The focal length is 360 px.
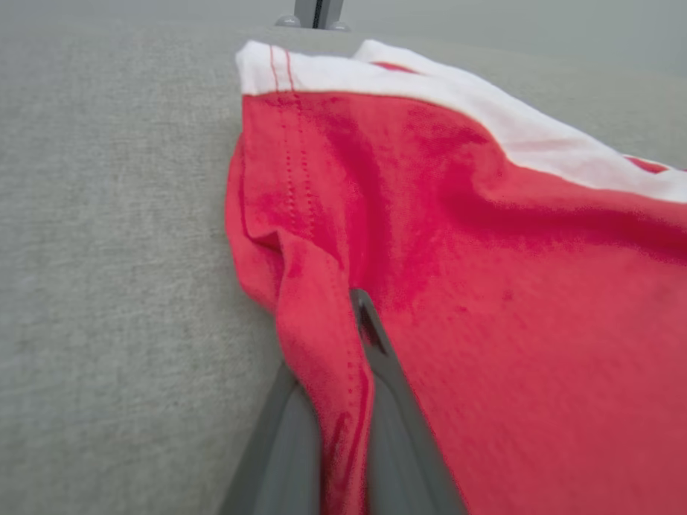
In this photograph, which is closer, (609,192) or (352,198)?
(352,198)

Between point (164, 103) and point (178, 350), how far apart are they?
0.107 m

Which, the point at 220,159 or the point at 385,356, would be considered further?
the point at 220,159

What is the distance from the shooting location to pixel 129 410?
7.8cm

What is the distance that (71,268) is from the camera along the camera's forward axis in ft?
0.312

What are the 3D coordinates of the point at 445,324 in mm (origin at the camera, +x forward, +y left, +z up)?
(102, -29, -19)

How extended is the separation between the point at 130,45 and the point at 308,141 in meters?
0.126

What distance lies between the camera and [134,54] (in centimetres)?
16.7

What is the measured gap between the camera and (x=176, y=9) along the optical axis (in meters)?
0.458

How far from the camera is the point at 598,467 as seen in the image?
0.084 metres

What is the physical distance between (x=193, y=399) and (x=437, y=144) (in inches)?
4.09

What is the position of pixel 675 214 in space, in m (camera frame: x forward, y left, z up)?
(0.134, -0.126, 0.016)

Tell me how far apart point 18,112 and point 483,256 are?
16.9 cm

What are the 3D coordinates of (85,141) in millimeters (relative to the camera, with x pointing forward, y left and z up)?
(124, 88, 40)

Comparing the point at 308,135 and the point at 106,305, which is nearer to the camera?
the point at 106,305

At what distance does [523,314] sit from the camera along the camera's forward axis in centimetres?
10.9

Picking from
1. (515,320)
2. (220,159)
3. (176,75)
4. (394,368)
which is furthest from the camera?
(176,75)

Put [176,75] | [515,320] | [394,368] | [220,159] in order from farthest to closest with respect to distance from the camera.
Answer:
[176,75]
[220,159]
[515,320]
[394,368]

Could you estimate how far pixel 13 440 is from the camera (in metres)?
0.071

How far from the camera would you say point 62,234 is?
10.0cm

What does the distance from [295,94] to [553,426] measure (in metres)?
0.119

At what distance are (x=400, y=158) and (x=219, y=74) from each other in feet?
0.343

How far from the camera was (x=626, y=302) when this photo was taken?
0.118 m
